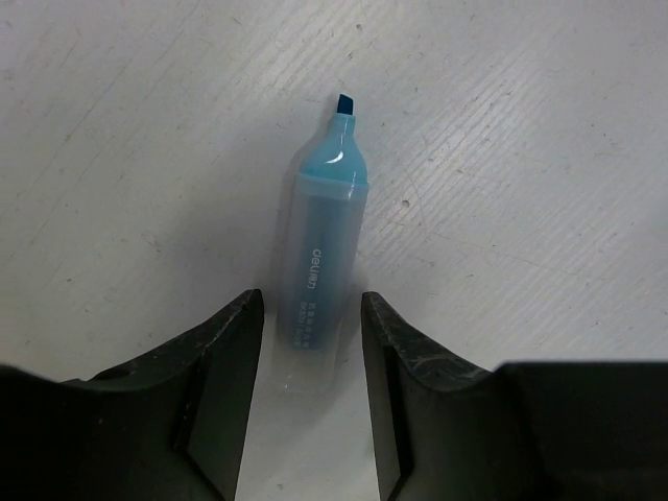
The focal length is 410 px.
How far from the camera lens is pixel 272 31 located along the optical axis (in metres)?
0.126

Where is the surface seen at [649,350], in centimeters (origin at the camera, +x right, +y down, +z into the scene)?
(13.7, 4.1, 17.2)

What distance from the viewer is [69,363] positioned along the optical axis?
0.499ft

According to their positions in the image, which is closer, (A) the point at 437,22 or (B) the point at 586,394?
(B) the point at 586,394

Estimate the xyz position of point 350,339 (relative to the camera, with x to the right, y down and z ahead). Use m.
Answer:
(0.009, 0.033, 0.159)

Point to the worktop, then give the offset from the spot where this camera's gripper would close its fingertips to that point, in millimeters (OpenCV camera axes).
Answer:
[542, 157], offset (82, -51, -6)

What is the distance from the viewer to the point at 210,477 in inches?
3.59

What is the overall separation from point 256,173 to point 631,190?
0.451ft

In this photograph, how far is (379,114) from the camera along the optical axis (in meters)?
0.135

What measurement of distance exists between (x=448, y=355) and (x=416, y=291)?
0.227 feet

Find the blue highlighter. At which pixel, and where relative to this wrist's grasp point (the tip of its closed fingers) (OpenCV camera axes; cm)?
(319, 235), offset (0.3, -2.3, -2.0)

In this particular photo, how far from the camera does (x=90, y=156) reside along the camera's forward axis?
132 millimetres

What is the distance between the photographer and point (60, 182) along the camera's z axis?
13.3cm

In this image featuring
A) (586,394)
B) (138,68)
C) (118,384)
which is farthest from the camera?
(138,68)

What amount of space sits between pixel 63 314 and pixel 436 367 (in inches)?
5.30

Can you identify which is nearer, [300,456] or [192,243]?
[192,243]

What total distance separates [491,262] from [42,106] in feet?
0.528

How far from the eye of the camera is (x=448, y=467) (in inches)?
2.21

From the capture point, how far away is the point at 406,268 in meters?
0.152
